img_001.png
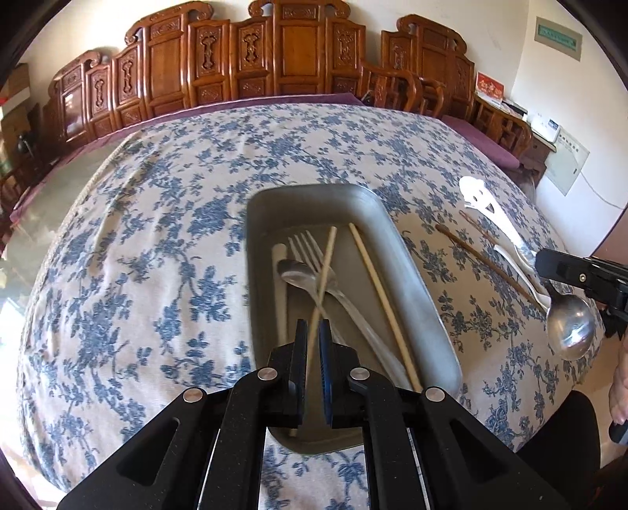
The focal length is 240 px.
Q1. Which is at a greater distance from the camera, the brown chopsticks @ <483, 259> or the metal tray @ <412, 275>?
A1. The brown chopsticks

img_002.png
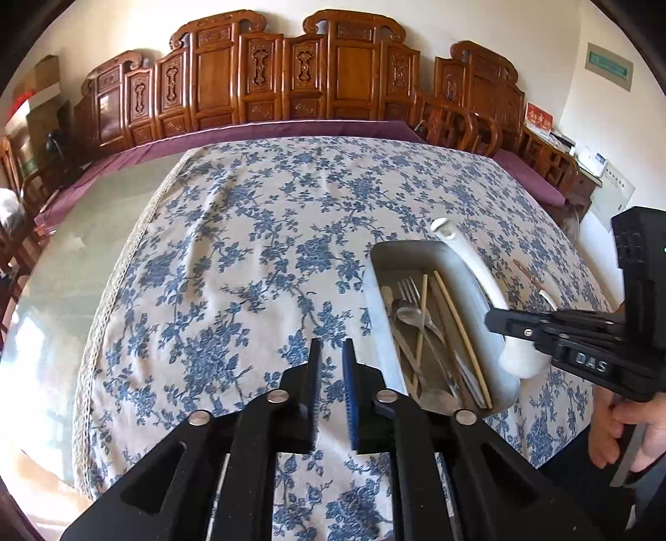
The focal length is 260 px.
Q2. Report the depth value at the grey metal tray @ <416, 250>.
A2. About 30.1 centimetres

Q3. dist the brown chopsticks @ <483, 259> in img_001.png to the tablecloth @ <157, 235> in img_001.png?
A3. About 39.9 centimetres

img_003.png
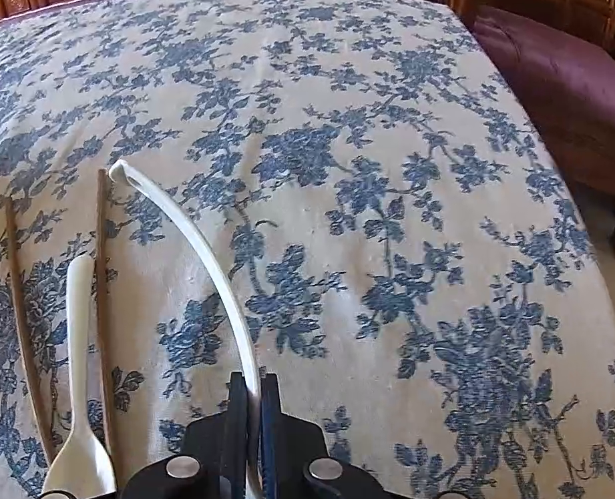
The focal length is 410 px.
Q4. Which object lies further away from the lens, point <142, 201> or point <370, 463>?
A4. Point <142, 201>

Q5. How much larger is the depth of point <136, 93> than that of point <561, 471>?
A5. About 17.8 centimetres

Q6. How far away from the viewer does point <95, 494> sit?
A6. About 12.0 centimetres

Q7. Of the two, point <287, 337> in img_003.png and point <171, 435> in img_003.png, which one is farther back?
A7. Point <287, 337> in img_003.png

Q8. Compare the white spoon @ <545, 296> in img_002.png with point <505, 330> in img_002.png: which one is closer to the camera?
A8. Point <505, 330> in img_002.png

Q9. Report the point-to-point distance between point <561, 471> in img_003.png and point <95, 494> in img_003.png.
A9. About 19.5 centimetres

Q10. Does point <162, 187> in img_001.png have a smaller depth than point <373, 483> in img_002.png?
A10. No

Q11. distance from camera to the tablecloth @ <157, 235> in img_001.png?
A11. About 24.1 centimetres

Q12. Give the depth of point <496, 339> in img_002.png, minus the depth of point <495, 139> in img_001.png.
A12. -75.3 centimetres

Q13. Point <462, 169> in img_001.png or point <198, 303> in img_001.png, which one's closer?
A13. Point <198, 303> in img_001.png

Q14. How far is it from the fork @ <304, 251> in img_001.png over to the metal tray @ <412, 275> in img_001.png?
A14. About 10.2 centimetres

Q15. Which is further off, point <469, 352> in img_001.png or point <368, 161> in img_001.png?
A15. Point <368, 161> in img_001.png

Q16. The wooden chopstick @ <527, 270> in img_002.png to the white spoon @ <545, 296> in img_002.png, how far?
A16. About 6.4 centimetres

